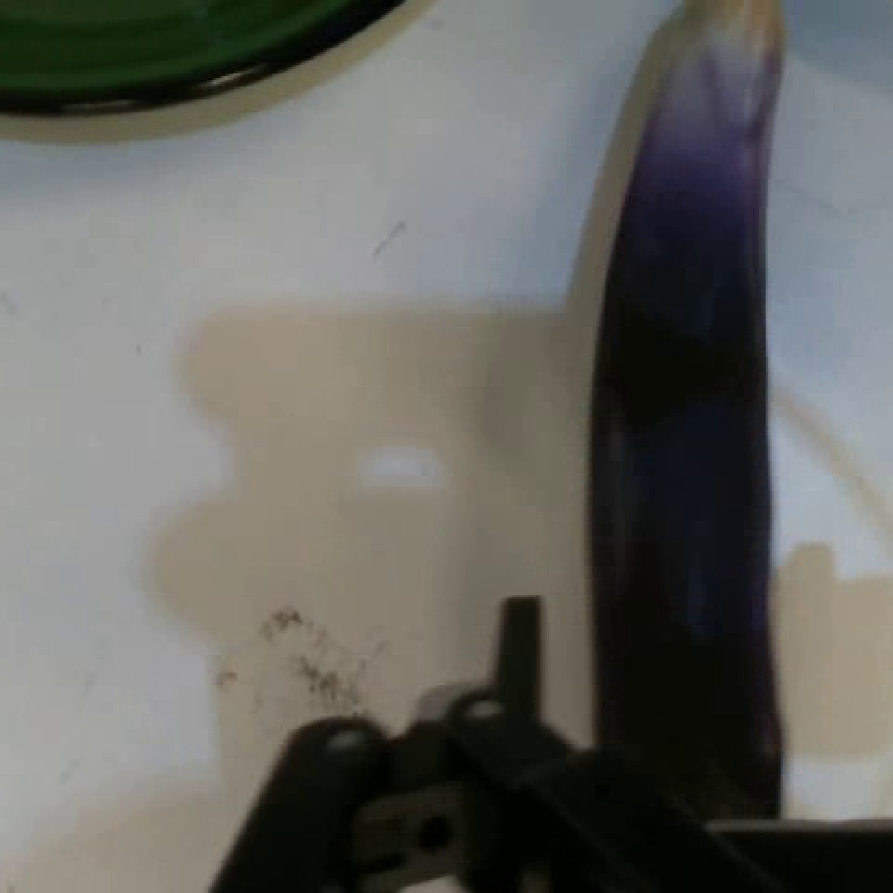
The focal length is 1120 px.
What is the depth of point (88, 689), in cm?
24.3
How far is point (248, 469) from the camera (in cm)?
24.5
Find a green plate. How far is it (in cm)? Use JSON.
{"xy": [34, 56], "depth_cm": 22.5}
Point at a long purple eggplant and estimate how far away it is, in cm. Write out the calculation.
Position in the image: (678, 438)
Opposite edges: (592, 409), (767, 409)
Size in the image = 767 − 592 = 175 px
Real size ≈ 3.6 cm
Distance = focal length × real size / size in the image = 1120 × 3.6 / 175 = 23.0 cm
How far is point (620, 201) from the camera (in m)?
0.245
